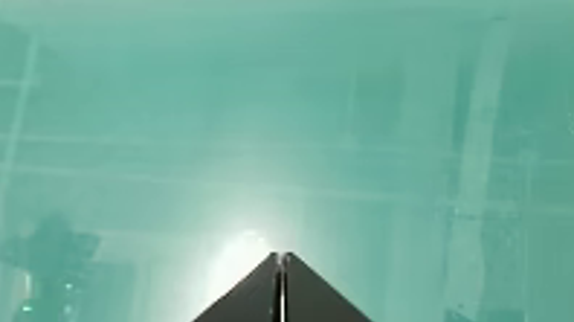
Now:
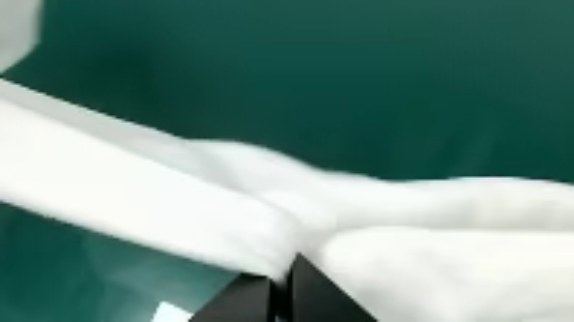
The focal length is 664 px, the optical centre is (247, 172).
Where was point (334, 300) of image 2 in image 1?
on the gripper
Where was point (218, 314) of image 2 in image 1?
on the gripper
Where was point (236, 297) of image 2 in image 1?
on the gripper
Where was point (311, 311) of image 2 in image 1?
on the gripper
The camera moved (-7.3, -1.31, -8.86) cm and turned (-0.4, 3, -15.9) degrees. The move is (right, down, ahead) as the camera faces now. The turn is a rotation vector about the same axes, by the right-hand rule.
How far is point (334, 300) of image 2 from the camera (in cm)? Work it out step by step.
Match in image 1: it moves with the camera, so can't triangulate
Depth by eye ≈ 13.4 cm
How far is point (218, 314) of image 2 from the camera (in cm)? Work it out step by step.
Match in image 1: it moves with the camera, so can't triangulate
Depth by eye ≈ 12.8 cm
